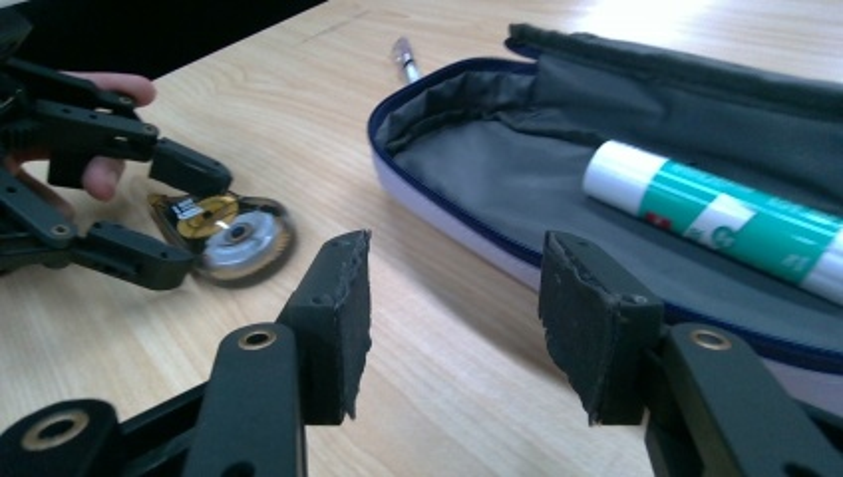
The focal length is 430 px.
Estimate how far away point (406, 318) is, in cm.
17.4
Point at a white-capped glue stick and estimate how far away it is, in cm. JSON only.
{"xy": [770, 233], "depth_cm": 14.3}
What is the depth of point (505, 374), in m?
0.152
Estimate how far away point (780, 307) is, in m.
0.143
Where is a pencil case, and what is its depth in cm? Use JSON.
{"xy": [488, 134], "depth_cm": 23.6}
